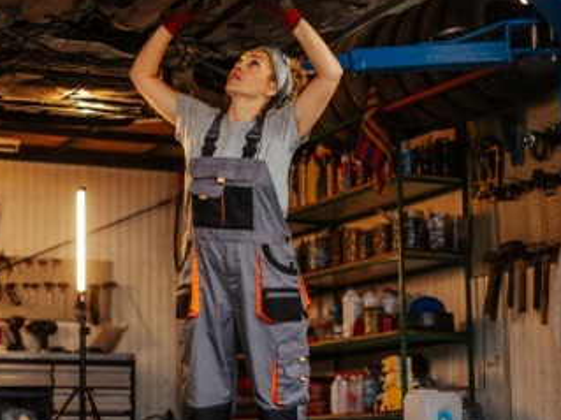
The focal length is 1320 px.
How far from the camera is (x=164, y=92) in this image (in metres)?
4.13

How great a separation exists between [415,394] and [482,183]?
3.91 feet

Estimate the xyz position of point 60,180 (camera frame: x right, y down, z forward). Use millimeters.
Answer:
(-1663, -226, 9957)

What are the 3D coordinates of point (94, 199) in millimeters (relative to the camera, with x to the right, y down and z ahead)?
(-1418, -80, 10021)

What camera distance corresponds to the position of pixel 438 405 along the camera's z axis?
6.47 m

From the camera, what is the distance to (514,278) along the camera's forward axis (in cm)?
662

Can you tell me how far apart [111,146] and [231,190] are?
6094mm

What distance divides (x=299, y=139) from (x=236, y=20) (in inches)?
34.8

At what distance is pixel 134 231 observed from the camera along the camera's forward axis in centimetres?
1015

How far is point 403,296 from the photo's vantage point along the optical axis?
676 centimetres

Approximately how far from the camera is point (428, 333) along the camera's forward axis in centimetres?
690

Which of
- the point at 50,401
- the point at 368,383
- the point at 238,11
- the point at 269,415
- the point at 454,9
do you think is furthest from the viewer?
the point at 50,401

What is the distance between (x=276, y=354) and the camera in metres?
3.83

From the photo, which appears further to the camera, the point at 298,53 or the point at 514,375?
the point at 514,375

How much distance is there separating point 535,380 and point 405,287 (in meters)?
0.95

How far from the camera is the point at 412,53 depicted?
15.2ft

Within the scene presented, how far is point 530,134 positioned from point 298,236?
7.83 ft

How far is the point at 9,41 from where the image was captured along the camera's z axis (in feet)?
16.6

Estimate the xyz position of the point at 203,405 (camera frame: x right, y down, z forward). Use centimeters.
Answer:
(-23, 57, 385)

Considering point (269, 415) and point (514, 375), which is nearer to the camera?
point (269, 415)

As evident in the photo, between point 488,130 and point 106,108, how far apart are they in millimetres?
2085

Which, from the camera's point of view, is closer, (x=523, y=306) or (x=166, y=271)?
(x=523, y=306)

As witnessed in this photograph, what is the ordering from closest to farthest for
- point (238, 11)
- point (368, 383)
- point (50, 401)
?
1. point (238, 11)
2. point (368, 383)
3. point (50, 401)
